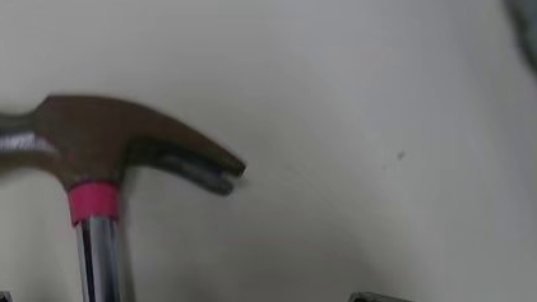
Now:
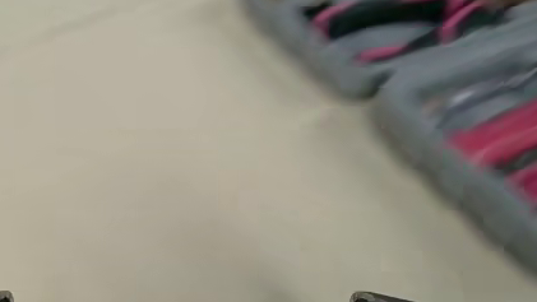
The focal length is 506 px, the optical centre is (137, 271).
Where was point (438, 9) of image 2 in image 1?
out of view
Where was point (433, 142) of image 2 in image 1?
out of view
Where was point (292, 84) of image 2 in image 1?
out of view
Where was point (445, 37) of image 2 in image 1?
out of view
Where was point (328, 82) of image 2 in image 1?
out of view
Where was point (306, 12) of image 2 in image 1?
out of view
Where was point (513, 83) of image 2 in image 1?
out of view
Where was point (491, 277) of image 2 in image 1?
out of view
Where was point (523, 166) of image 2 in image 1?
out of view
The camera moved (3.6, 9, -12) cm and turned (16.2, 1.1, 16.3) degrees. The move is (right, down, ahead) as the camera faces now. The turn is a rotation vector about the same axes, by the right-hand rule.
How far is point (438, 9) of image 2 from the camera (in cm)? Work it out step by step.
Match in image 1: out of view, so can't triangulate
Depth ≈ 27.9 cm
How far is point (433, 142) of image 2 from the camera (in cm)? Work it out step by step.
Match in image 1: out of view, so can't triangulate
Depth ≈ 21.2 cm
